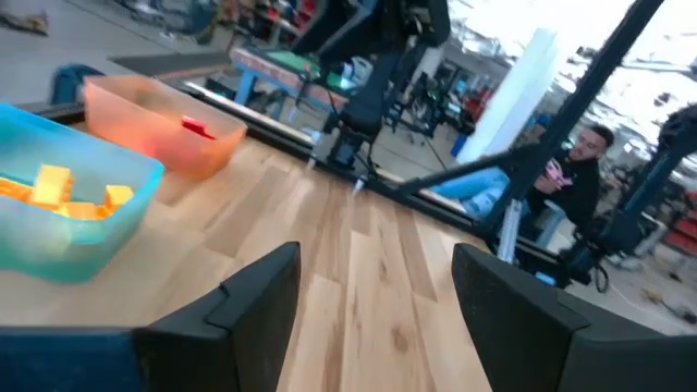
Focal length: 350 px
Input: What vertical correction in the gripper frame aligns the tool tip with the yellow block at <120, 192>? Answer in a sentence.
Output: For the arm to point straight at the yellow block at <120, 192>, its up/down shift in the end effector's frame is 5.2 cm down.
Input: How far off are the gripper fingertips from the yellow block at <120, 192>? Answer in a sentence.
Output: The straight-line distance between the gripper tips and the yellow block at <120, 192> is 32.3 cm.
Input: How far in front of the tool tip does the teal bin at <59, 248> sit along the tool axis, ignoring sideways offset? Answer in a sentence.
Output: The remaining forward travel before the fingers are even with the teal bin at <59, 248> is 12.4 cm.
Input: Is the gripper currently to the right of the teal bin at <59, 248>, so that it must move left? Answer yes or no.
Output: yes
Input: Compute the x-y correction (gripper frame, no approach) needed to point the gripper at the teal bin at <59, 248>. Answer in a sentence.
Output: Aligning the claw with the teal bin at <59, 248> in the gripper frame takes 21.8 cm left and 6.2 cm down.
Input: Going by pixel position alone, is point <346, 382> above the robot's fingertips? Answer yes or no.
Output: No.
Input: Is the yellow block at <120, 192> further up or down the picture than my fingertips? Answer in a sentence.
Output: In the picture, the yellow block at <120, 192> appears further up.
